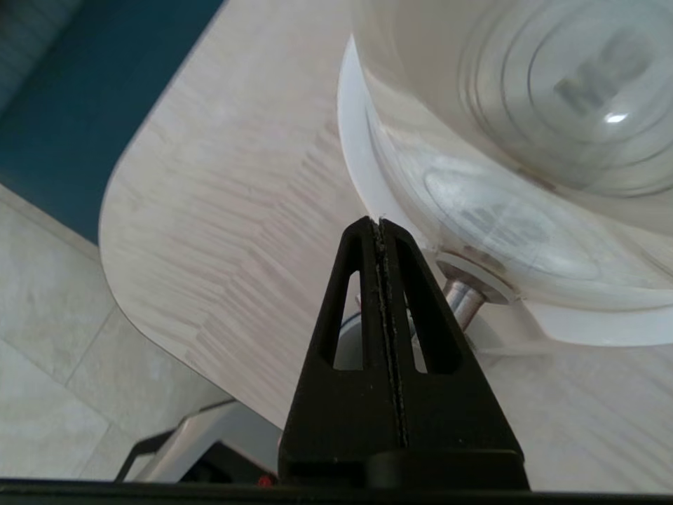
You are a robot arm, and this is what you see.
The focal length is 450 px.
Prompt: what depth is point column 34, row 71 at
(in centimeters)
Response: 92.8 cm

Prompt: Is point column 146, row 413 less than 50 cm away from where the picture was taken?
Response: nope

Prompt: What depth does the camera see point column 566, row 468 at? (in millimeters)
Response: 359 mm

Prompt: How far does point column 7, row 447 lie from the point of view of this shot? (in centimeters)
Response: 127.3 cm

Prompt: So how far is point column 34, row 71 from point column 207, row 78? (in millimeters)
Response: 677 mm

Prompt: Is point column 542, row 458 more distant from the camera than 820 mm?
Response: nope

